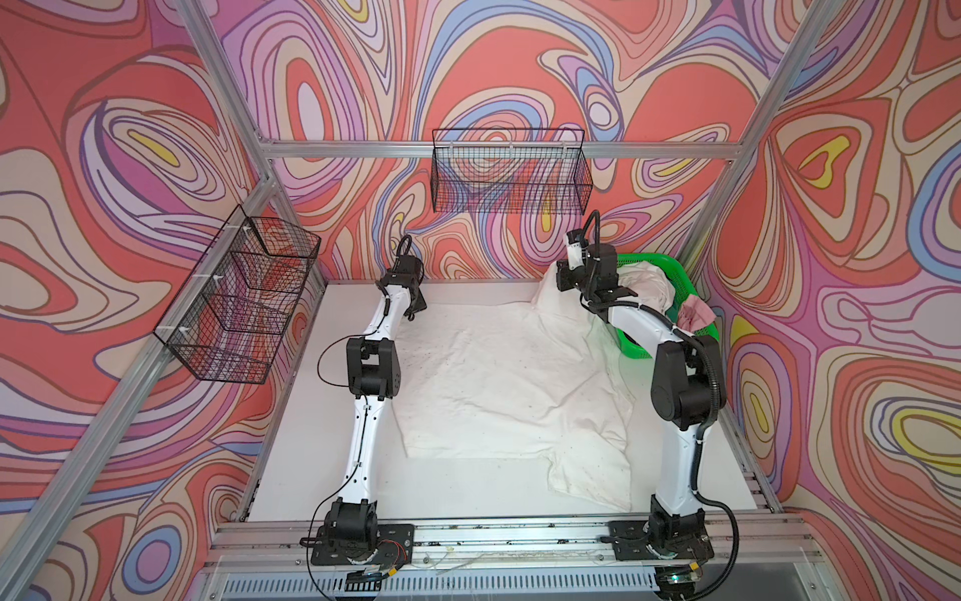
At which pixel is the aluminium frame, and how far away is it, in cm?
(675, 549), 68.8 cm
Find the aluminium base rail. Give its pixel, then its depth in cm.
(760, 563), 76.7 cm
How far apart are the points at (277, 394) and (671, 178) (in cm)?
124.3
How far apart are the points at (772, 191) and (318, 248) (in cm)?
108.8
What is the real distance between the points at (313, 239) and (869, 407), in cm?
115.2
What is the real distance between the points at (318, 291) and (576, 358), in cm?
89.0
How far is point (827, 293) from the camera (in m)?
0.710
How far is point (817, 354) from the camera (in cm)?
73.3
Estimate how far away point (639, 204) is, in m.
1.076
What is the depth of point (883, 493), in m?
0.614
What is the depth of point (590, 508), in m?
0.792
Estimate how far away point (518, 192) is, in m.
1.053
